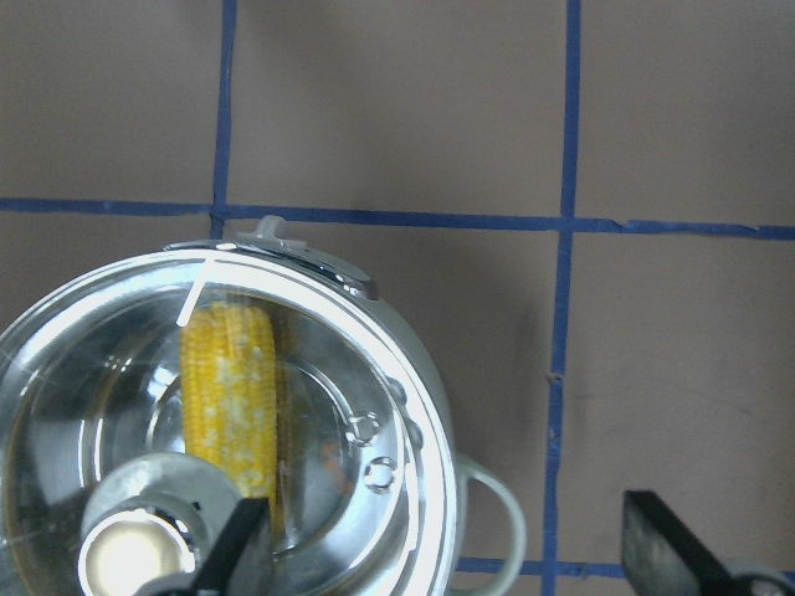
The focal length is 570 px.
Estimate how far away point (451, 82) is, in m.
0.400
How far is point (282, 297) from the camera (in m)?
0.274
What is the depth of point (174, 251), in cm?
26.5
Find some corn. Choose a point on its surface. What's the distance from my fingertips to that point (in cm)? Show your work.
Where the fingertips would meet: pixel (443, 509), depth ≈ 16.0 cm
Corn: pixel (227, 350), depth ≈ 30.6 cm
Forward = object depth − fingertip depth = 30.6 − 16.0 = 14.6 cm
Right of the fingertips ≈ -10.5 cm
Down from the fingertips ≈ -3.0 cm
Distance = √(forward² + right² + down²) = √(14.6² + (-10.5)² + (-3.0)²) = 18.2 cm
